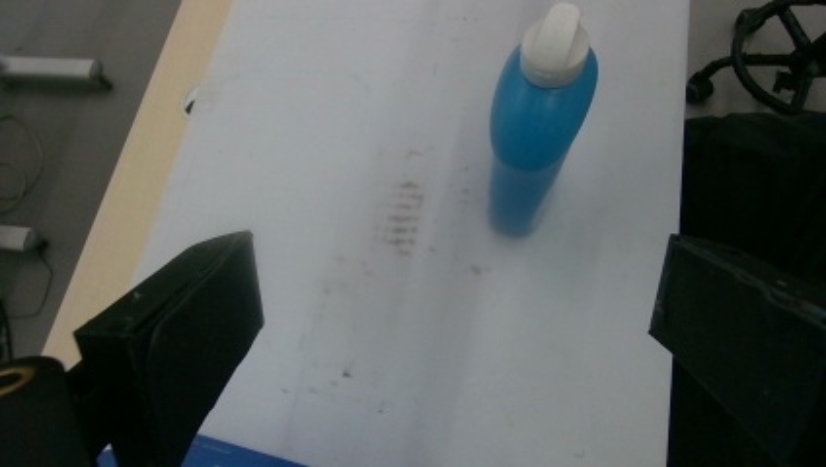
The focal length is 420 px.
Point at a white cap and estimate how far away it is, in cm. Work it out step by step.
Pixel: (554, 41)
Opposite edges: (534, 24), (579, 70)
Span in the image = sqrt((579 - 534)^2 + (70 - 24)^2) = 64 px
True span: about 3.1 cm
Distance from the camera = focal length * true span / span in the image = 420 * 3.1 / 64 = 20.3 cm
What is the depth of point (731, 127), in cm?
45.6
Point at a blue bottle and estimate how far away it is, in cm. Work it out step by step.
Pixel: (546, 86)
Opposite edges: (495, 100), (573, 135)
Span in the image = sqrt((573 - 495)^2 + (135 - 100)^2) = 85 px
True span: about 4.7 cm
Distance from the camera = focal length * true span / span in the image = 420 * 4.7 / 85 = 23.2 cm
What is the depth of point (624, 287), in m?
0.346
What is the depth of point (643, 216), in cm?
35.9
